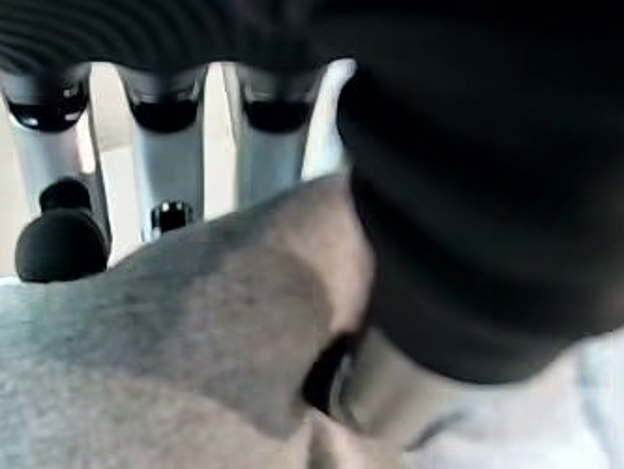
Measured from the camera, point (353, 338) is 4 inches away.
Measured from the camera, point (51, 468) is 3 inches away.
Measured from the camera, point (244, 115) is 6 inches away.
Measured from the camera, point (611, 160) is 2 inches away.
